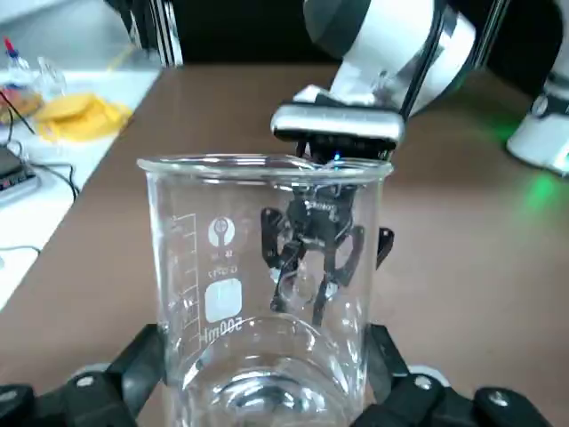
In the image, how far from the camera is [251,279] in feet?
0.56

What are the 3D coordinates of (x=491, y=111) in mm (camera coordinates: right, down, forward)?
(595, -309, 992)

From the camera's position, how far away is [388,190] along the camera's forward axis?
2.265ft

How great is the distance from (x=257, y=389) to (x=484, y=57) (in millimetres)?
1535

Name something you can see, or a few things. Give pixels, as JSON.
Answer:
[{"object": "beaker", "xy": [266, 294]}]

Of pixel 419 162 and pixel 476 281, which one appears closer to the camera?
pixel 476 281

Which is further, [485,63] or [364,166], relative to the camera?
[485,63]

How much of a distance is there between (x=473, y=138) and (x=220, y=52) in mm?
910

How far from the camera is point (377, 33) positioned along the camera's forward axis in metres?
0.34

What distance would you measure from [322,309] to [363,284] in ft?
0.13

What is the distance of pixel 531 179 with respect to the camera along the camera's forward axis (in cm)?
73.1

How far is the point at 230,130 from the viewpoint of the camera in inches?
34.61

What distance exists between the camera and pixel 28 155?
2.556ft

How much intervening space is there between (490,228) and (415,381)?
611 millimetres

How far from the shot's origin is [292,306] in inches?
7.00

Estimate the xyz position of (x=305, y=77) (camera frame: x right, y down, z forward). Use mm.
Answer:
(66, -481, 1178)

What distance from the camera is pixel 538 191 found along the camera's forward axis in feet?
2.29

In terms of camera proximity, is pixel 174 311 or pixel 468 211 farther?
pixel 468 211
